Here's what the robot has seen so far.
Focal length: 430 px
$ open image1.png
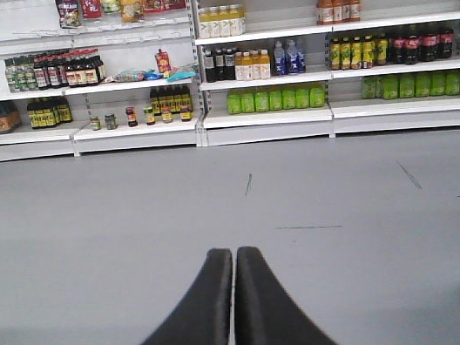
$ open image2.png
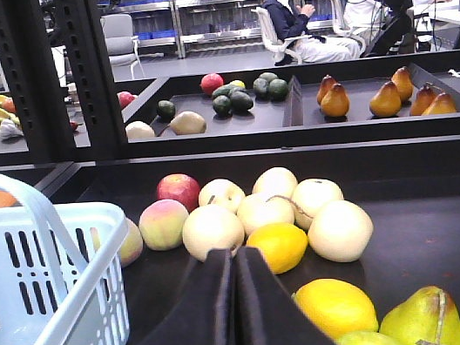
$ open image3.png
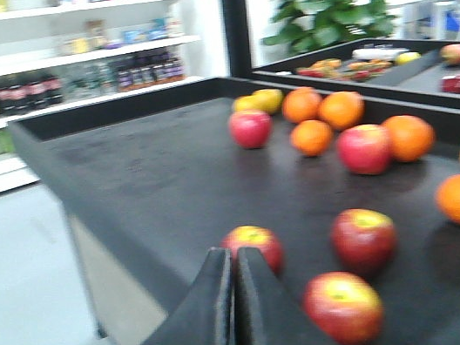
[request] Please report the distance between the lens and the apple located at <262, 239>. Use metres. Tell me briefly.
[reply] Looks like 0.50 m.
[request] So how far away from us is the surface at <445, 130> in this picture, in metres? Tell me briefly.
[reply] Looks like 0.91 m.
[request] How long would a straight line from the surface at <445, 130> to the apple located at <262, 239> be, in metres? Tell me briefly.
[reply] Roughly 0.61 m.
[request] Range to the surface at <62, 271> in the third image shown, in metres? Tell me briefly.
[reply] About 1.80 m from the camera.
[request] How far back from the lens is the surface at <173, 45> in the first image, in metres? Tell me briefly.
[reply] Depth: 3.15 m.
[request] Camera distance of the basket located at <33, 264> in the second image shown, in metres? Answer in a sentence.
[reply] It's roughly 0.50 m from the lens.
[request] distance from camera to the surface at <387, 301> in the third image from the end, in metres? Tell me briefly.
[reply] Roughly 1.42 m from the viewpoint.
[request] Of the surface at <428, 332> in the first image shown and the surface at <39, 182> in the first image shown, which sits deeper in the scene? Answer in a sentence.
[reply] It would be the surface at <39, 182> in the first image shown.
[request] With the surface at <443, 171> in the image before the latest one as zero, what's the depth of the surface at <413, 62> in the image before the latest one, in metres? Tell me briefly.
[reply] 0.69 m behind.
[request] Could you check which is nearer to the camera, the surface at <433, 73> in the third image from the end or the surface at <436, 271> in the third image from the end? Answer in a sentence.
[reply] The surface at <436, 271> in the third image from the end is closer.
